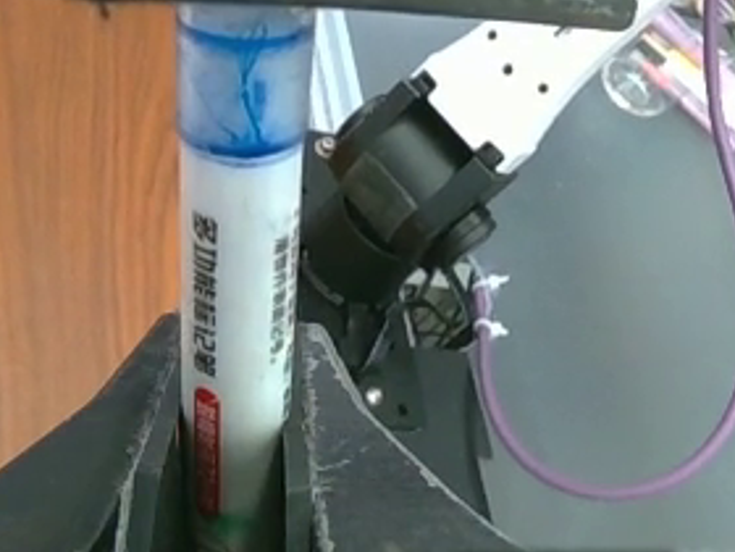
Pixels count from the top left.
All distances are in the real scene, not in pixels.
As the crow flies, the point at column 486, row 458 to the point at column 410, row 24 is 13.7 inches.
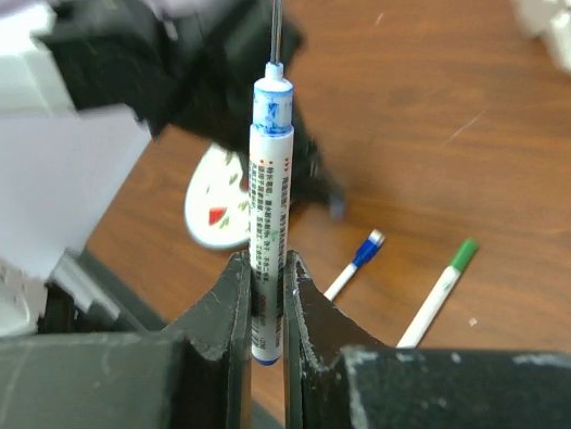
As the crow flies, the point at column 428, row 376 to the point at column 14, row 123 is 31.8 inches.
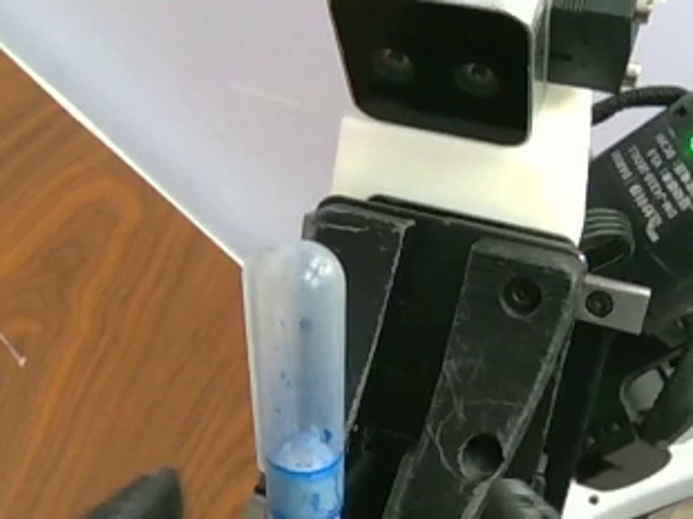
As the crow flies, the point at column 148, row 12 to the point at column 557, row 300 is 23.3 inches.
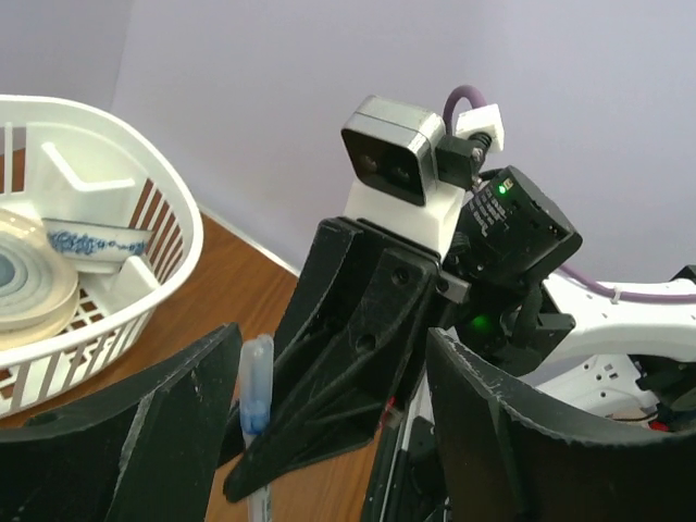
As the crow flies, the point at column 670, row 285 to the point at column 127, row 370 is 23.2 inches.
